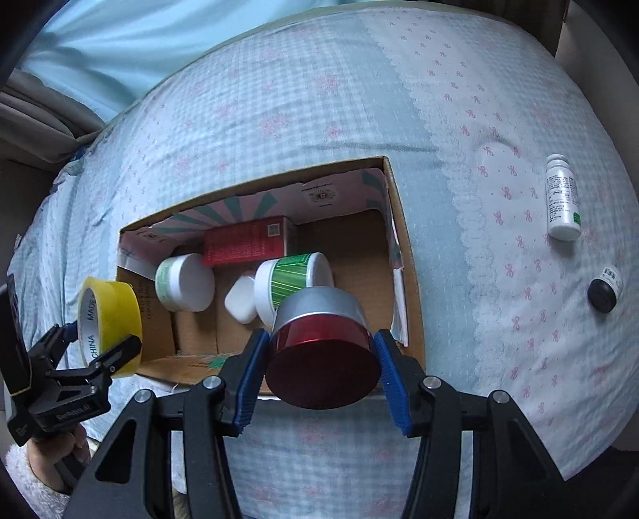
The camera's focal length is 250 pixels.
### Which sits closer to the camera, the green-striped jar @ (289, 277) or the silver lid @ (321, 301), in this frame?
I'd say the silver lid.

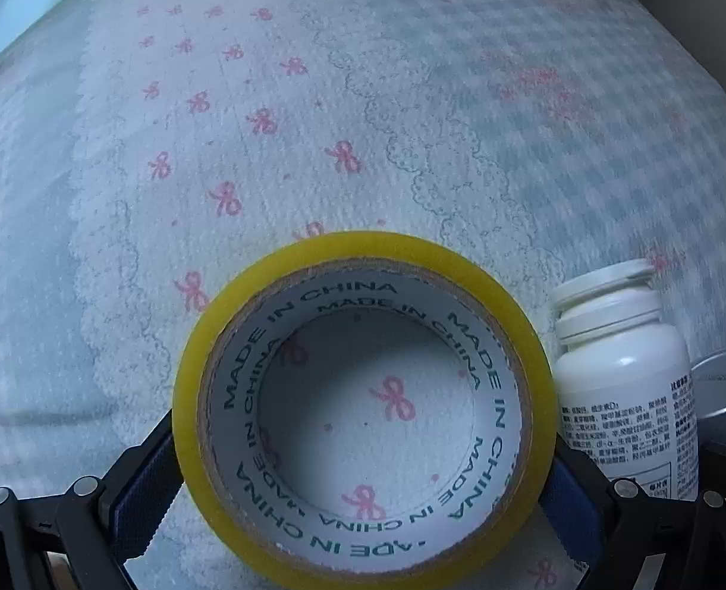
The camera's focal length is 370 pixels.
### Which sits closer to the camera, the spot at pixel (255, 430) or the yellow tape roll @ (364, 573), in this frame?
I'd say the yellow tape roll @ (364, 573).

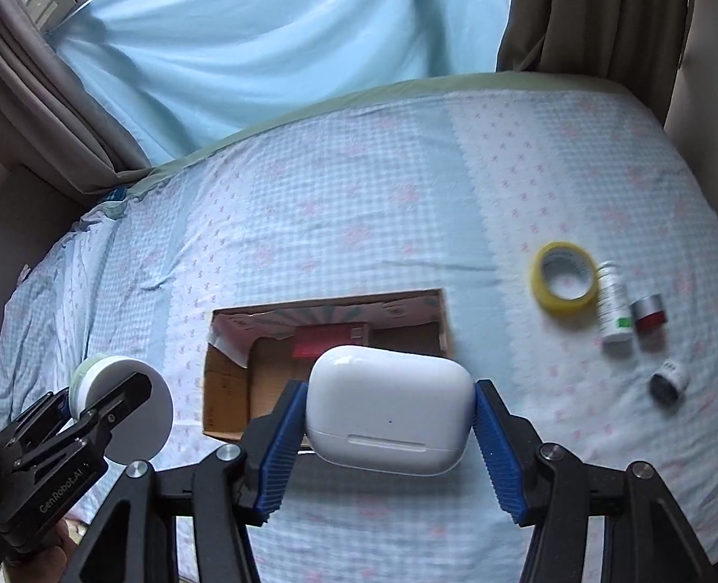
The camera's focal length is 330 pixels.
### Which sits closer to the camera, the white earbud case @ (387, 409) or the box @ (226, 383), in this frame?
I'd say the white earbud case.

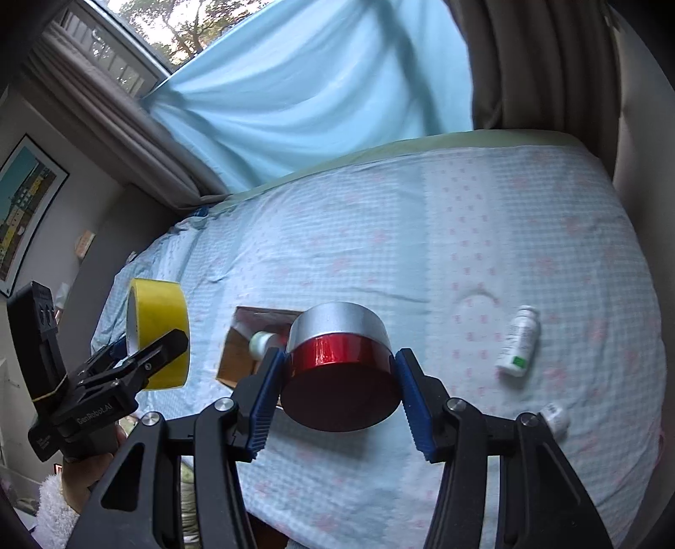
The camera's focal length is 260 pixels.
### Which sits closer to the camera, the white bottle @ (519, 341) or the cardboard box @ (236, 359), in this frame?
I'd say the white bottle.

